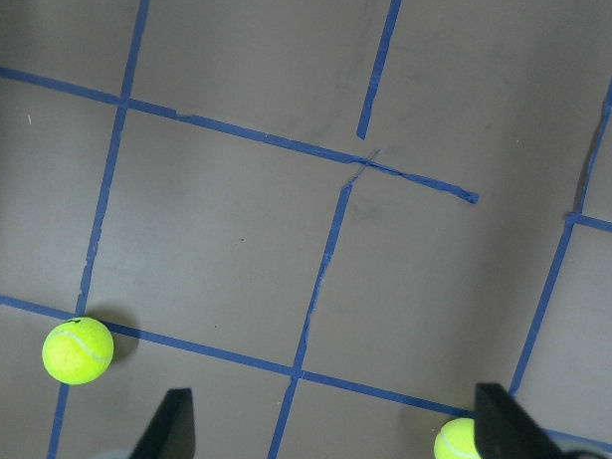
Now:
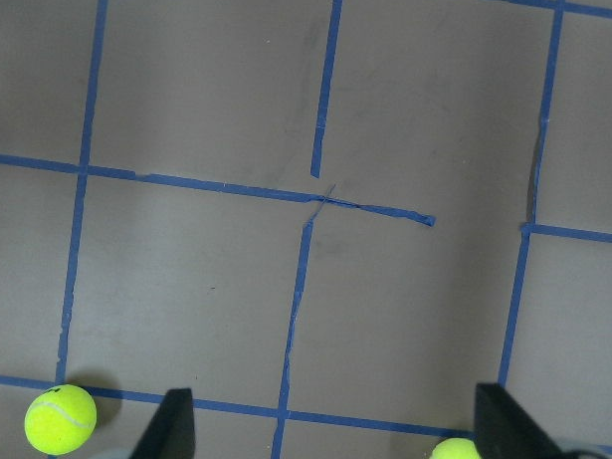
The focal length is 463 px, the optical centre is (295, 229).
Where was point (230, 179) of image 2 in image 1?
[273, 130]
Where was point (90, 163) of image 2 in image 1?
[131, 96]
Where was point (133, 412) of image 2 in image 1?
[149, 353]
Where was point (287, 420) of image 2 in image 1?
[300, 380]
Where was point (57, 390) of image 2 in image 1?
[77, 322]
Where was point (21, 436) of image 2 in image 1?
[37, 362]
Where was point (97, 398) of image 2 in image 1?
[115, 334]
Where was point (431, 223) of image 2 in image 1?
[473, 200]
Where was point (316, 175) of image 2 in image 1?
[362, 137]
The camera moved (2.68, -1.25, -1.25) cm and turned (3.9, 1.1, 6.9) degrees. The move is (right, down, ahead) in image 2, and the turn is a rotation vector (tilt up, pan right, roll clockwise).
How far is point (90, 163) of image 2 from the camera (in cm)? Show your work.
Match in image 1: (131, 96)
Lens distortion: small
Corrected for the turn = (131, 96) rotated by (-3.9, -1.1, -6.9) degrees = (111, 149)
Disparity in x = 111 − 90 = 21 px
Pixels from centre = 111 − 295 = -184 px
Depth = (focal length × move right − pixels from centre × move ahead) / disparity = (463 × 2.68 − (-184) × (-1.25)) / 21 = (1240.84 − 230) / 21 = 1010.84 / 21 = 48.1 cm
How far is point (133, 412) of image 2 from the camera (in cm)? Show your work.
Match in image 1: (149, 353)
Lens distortion: small
Corrected for the turn = (149, 353) rotated by (-3.9, -1.1, -6.9) degrees = (154, 406)
Disparity in x = 154 − 133 = 21 px
Pixels from centre = 154 − 295 = -141 px
Depth = (focal length × move right − pixels from centre × move ahead) / disparity = (463 × 2.68 − (-141) × (-1.25)) / 21 = (1240.84 − 176.25) / 21 = 1064.59 / 21 = 50.7 cm
